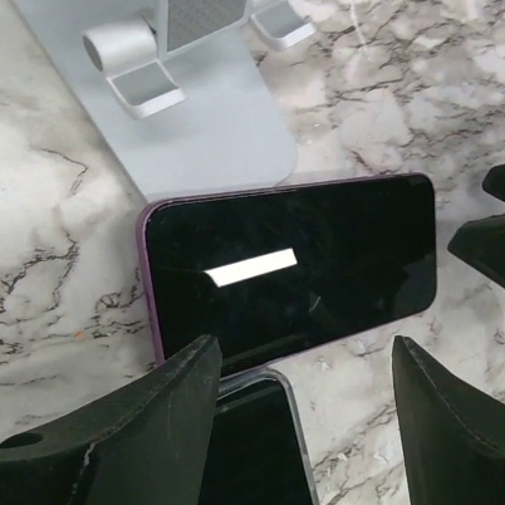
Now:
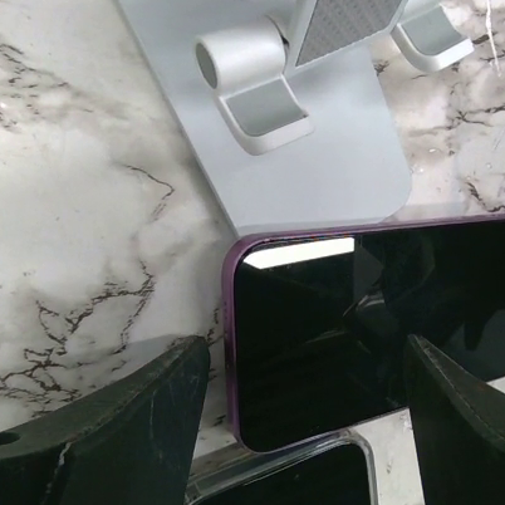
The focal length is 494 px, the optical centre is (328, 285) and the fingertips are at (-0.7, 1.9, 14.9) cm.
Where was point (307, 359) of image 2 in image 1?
[219, 305]
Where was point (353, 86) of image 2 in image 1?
[235, 73]
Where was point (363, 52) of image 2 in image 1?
[240, 45]
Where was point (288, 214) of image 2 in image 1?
[189, 183]
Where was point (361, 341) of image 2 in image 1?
[268, 287]
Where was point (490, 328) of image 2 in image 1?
[387, 274]
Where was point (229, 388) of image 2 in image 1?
[154, 336]
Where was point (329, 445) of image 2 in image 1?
[251, 380]
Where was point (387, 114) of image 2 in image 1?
[268, 95]
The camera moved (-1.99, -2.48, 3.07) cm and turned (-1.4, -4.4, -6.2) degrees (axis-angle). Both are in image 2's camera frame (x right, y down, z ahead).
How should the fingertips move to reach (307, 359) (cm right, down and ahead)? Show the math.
Same point in image 1: (219, 305)
Lens distortion: small
With the camera's turn undone = (219, 305) rotated by (1.4, 4.4, 6.2) degrees = (257, 283)
Disparity in y = 283 - 359 = -76 px
Pixels from centre = 283 - 285 = -2 px
Depth = (focal length × move down - pixels from centre × move ahead) / disparity = (494 × (-2.48) - (-2) × 3.07) / (-76) = (-1225.12 - (-6.14)) / (-76) = -1218.98 / (-76) = 16.0 cm
Right of the camera = (x - centre x) × depth / focal length = (307 - 328) × 16.0 / 494 = -0.7 cm
Down from the camera = (y - centre y) × depth / focal length = (359 - 285) × 16.0 / 494 = 2.4 cm
Offset = (right, down, depth) - fingertips = (-0.7, 2.4, 16.0) - (-0.7, 1.9, 14.9) = (0.0, 0.5, 1.1) cm
Between the fingers? maybe
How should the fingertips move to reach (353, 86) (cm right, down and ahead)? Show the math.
Same point in image 1: (235, 73)
Lens distortion: small
With the camera's turn undone = (235, 73) rotated by (1.4, 4.4, 6.2) degrees = (297, 54)
Disparity in x = 297 - 353 = -56 px
Pixels from centre = 297 - 328 = -31 px
Depth = (focal length × move right - pixels from centre × move ahead) / disparity = (494 × (-1.99) - (-31) × 3.07) / (-56) = (-983.06 - (-95.17)) / (-56) = -887.89 / (-56) = 15.9 cm
Right of the camera = (x - centre x) × depth / focal length = (353 - 328) × 15.9 / 494 = 0.8 cm
Down from the camera = (y - centre y) × depth / focal length = (86 - 285) × 15.9 / 494 = -6.4 cm
Offset = (right, down, depth) - fingertips = (0.8, -6.4, 15.9) - (-0.7, 1.9, 14.9) = (1.5, -8.3, 1.0) cm
Between the fingers? no
